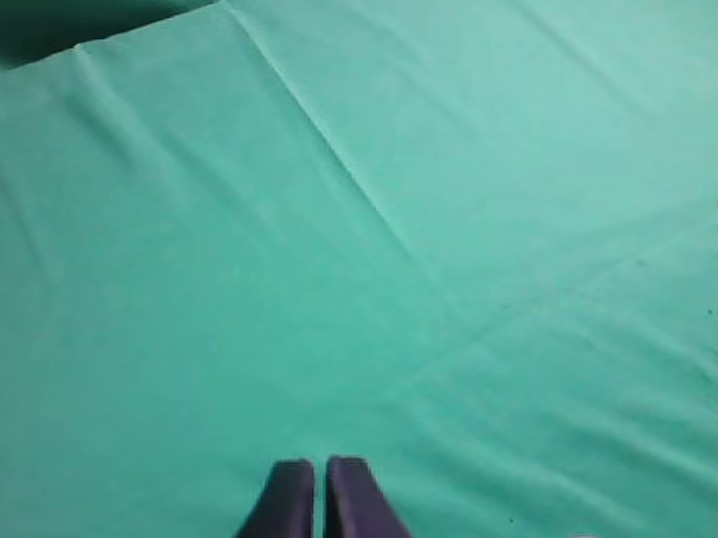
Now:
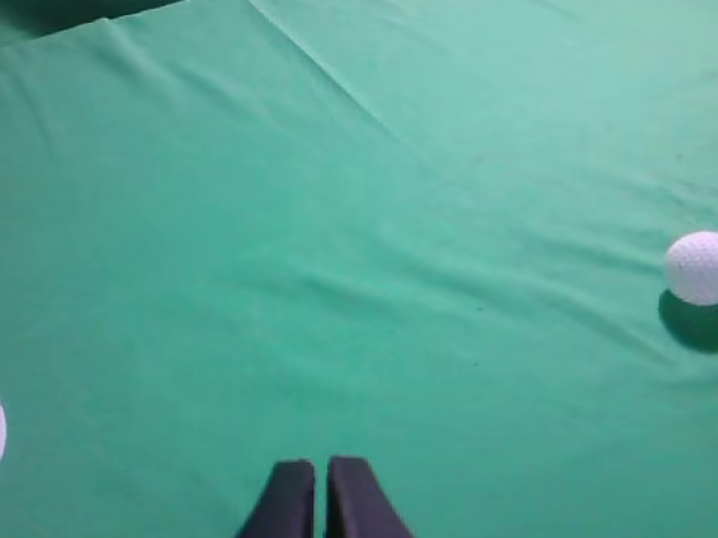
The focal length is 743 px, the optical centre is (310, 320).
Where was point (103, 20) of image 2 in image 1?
[76, 49]
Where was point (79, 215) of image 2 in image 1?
[78, 370]
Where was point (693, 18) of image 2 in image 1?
out of view
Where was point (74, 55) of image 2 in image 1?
[46, 106]
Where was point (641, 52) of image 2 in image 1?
[674, 145]
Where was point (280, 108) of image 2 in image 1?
[289, 210]
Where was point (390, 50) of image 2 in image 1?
[406, 123]
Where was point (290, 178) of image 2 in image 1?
[306, 320]
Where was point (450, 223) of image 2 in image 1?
[477, 398]
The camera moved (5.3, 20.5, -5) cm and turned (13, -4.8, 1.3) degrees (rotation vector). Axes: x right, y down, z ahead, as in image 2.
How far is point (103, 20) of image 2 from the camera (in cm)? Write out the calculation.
In image 1: (76, 49)
Lens distortion: small
Without the rotation = (76, 49) rotated by (-13, 4.8, -1.3) degrees = (149, 236)
Disparity in y = 236 - 20 = 216 px
Pixels from centre = 236 - 320 = -84 px
Depth = (focal length * move down - pixels from centre * move ahead) / disparity = (743 * 20.5 - (-84) * (-5)) / 216 = (15231.5 - 420) / 216 = 14811.5 / 216 = 68.6 cm
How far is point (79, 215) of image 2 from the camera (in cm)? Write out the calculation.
In image 1: (78, 370)
Lens distortion: small
Without the rotation = (78, 370) rotated by (-13, 4.8, -1.3) degrees = (140, 547)
Disparity in y = 547 - 215 = 332 px
Pixels from centre = 547 - 320 = 227 px
Depth = (focal length * move down - pixels from centre * move ahead) / disparity = (743 * 20.5 - 227 * (-5)) / 332 = (15231.5 - (-1135)) / 332 = 16366.5 / 332 = 49.3 cm
